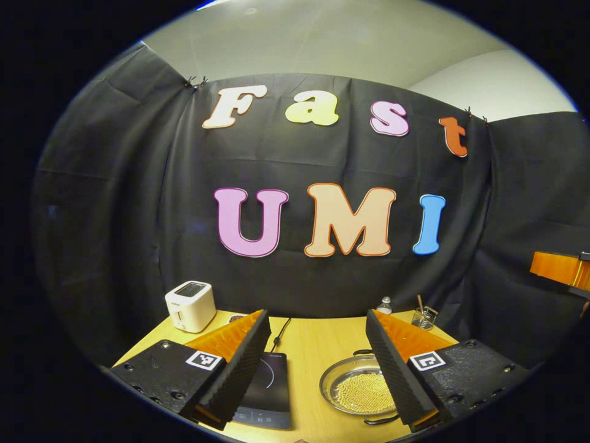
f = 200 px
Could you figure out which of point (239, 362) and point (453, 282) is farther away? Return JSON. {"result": "point (453, 282)"}
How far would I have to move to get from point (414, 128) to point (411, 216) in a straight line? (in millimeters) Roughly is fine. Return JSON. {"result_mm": 481}
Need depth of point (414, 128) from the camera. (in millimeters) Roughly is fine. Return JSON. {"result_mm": 685}
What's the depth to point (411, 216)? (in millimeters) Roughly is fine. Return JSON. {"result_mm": 692}
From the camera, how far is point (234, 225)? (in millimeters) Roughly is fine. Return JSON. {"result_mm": 735}
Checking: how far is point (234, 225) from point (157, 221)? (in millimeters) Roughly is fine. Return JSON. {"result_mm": 398}
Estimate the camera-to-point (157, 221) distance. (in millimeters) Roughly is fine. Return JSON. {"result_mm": 731}
